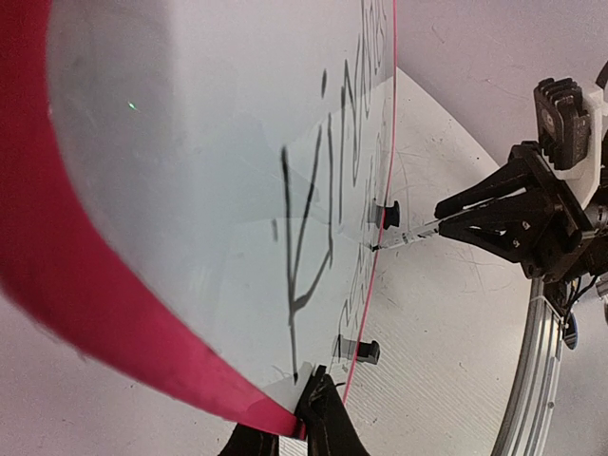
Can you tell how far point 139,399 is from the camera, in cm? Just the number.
19.0
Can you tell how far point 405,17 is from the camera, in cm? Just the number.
57.6
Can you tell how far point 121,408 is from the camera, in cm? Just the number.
18.1
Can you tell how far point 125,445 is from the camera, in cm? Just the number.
16.9
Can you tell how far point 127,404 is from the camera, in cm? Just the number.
18.5
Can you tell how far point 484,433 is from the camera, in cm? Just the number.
27.8
